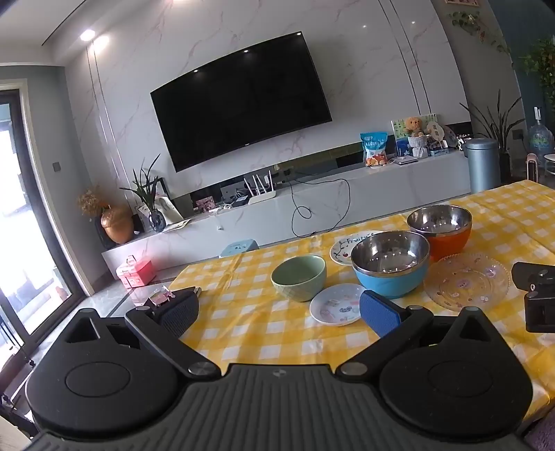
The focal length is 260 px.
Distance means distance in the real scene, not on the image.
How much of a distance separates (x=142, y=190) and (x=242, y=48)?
135.6 cm

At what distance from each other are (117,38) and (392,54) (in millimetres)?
2366

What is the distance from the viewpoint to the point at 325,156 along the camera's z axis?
182.4 cm

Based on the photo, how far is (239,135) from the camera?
1725 millimetres

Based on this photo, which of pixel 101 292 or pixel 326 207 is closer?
pixel 326 207

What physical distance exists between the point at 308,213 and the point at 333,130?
63.1cm

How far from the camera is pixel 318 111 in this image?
62.92 inches

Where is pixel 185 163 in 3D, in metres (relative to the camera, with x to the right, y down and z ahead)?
(-0.709, -0.516, 1.836)

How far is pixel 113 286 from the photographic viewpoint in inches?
79.80

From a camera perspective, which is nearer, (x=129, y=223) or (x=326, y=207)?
(x=326, y=207)

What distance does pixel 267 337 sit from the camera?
1.251 ft

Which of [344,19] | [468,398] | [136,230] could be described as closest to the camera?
[468,398]

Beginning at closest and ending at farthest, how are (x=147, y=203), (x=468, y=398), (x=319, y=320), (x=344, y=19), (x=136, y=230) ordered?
(x=468, y=398) → (x=319, y=320) → (x=344, y=19) → (x=147, y=203) → (x=136, y=230)

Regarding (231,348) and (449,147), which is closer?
(231,348)

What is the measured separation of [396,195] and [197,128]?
147.9 cm

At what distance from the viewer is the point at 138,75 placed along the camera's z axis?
1661 millimetres

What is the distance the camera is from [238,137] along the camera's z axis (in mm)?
1728

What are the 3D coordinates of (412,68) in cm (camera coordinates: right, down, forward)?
(100.5, -121.9, 145.7)

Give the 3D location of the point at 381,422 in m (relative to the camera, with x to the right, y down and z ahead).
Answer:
(0.023, 0.042, 0.042)

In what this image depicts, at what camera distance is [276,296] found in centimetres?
48.2

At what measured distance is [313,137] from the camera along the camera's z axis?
5.778 feet

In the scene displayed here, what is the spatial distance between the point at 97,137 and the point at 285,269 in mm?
2428

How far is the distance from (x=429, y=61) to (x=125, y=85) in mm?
2498
